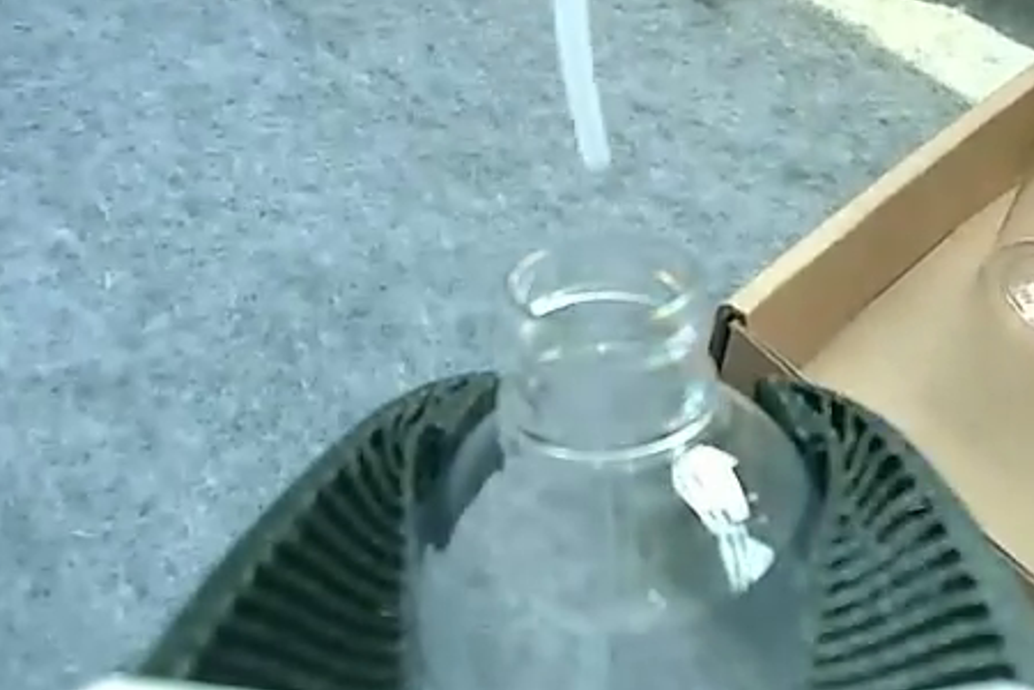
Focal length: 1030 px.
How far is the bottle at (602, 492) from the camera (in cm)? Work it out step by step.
Actual size ≈ 3.8 cm
Edges: (437, 492), (812, 492)
Apparent size = 812 - 437 = 375 px
Depth = focal length × actual size / apparent size = 1030 × 3.8 / 375 = 10.4 cm
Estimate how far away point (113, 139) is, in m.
0.28
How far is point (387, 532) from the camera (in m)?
0.09
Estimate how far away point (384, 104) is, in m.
0.30
